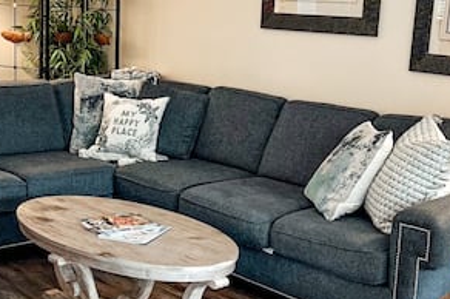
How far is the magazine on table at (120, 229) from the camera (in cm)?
323.0
